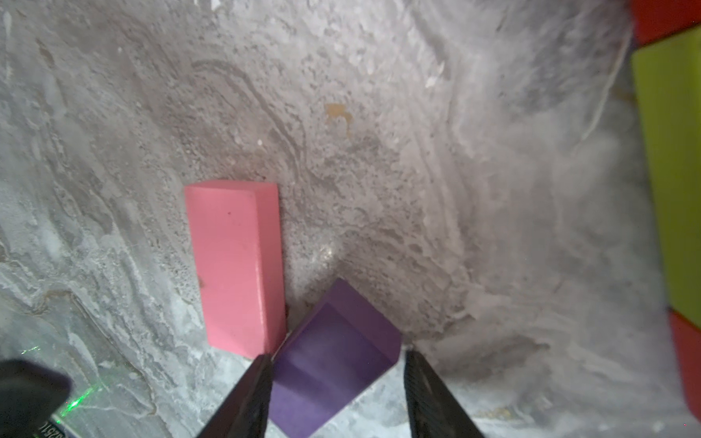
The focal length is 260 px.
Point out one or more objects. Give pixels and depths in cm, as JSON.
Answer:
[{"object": "pink block", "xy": [236, 264], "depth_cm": 8.6}, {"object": "purple block", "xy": [333, 355], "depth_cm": 8.4}]

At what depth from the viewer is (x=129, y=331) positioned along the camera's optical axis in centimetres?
13.8

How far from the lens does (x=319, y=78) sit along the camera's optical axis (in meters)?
0.079

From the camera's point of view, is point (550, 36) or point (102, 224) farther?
point (102, 224)

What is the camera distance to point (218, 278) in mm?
90

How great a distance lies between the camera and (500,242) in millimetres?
78

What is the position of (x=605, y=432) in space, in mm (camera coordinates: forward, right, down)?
(84, 78, 61)

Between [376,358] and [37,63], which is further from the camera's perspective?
[37,63]

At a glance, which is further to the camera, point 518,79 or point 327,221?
point 327,221

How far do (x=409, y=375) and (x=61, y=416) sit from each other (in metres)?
0.272

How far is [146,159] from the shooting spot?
0.105 m

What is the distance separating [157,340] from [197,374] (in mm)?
27

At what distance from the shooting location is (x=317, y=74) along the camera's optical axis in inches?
3.10

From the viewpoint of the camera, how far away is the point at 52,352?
16.8 centimetres

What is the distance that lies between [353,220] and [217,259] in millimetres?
47

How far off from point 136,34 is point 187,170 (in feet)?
0.153

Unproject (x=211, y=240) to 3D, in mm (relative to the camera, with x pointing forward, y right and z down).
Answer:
(86, -46, 7)

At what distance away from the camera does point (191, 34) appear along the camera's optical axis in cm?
8.6
